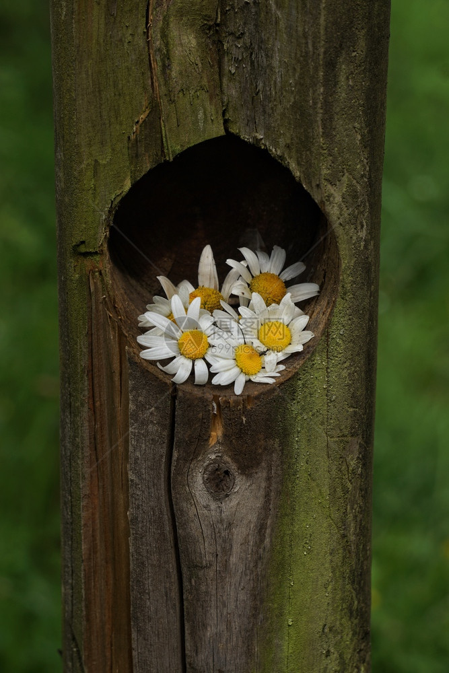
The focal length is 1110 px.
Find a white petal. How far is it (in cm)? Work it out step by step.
Position in the image: (207, 269)
Opposite edges: (205, 245), (209, 287)
Apparent size = sqrt((209 - 205)^2 + (287 - 245)^2) = 42 px
Physical size: about 1.9 cm
Distance = focal length * physical size / apparent size = 1110 * 1.9 / 42 = 50.2 cm
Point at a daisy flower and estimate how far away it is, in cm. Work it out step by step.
Position in the image: (269, 277)
Opposite edges: (226, 262), (318, 290)
Apparent size = sqrt((318 - 226)^2 + (290 - 262)^2) = 96 px
Physical size: about 4.5 cm
Distance = focal length * physical size / apparent size = 1110 * 4.5 / 96 = 52.0 cm
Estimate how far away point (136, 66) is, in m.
0.447
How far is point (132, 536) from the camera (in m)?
0.487
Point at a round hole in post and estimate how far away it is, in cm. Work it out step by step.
Position in the image: (221, 220)
Opposite edges: (110, 232), (334, 236)
Apparent size = sqrt((334 - 110)^2 + (236 - 232)^2) = 224 px
Physical size: about 10.6 cm
Distance = focal length * physical size / apparent size = 1110 * 10.6 / 224 = 52.5 cm
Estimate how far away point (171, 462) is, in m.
0.475
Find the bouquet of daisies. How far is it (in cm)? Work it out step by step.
Position in the image: (226, 326)
Opposite edges: (141, 352), (318, 291)
Apparent size = sqrt((318 - 141)^2 + (352 - 291)^2) = 187 px
Physical size: about 8.4 cm
Distance = focal length * physical size / apparent size = 1110 * 8.4 / 187 = 49.9 cm
